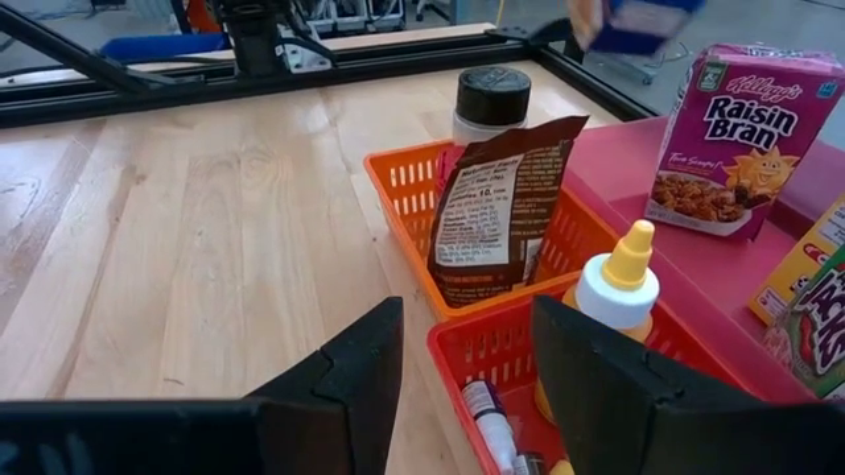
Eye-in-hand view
Prompt: Is my hand nearer to the brown packet or to the black-capped can?
Response: The brown packet.

Prompt: you need to point at the Raisin Bran box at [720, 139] - up or down in your camera picture?
Response: Up.

Prompt: The yellow bottle: still ahead of the fingertips after they advance 3 centimetres in the direction they face? Write 1 for yes and 0 for no.
Response: 1

Prompt: Estimate how far the yellow bottle sits to the left or right of the gripper tips.
Response: 5.8 centimetres to the right.

Prompt: With 40 centimetres more along my pointing direction, would I still be short of the Raisin Bran box? Write 1 for yes and 0 for no.
Response: 0

Prompt: Lateral offset direction of the Raisin Bran box relative to the TCP: left or right?
Response: Right.

